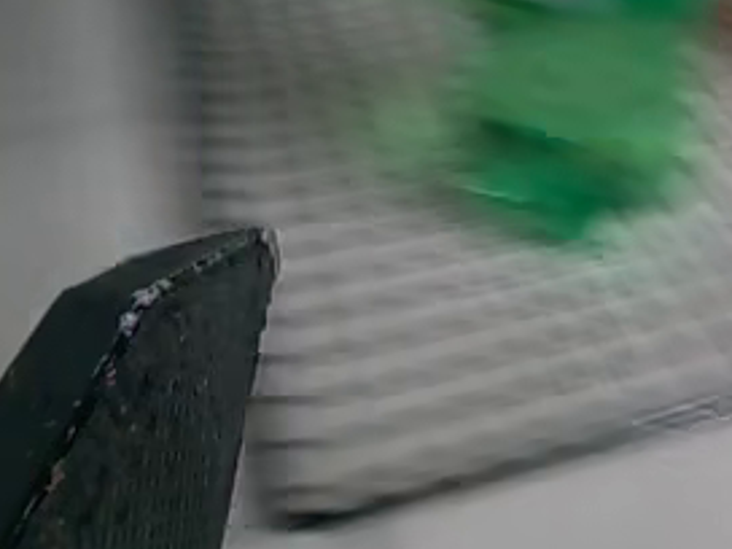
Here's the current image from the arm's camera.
- How far back from the lens is pixel (588, 399)? Reply in plain English.
- Somewhere near 21.9cm.
- depth of pixel (68, 329)
Reply in plain English.
- Around 7.8cm.
- Which has the lower depth value, pixel (364, 95) or pixel (52, 464)? Reply in plain English.
- Pixel (52, 464) is closest.
- Distance of pixel (52, 464) relative to pixel (135, 20)? Reply in plain English.
- Roughly 30.7cm in a straight line.
- Taking 20cm as the threshold, is pixel (566, 178) beyond it from the camera? (yes/no)
- Yes
- From the camera's viewpoint, is pixel (555, 65) closer in than pixel (135, 20)? (yes/no)
- Yes
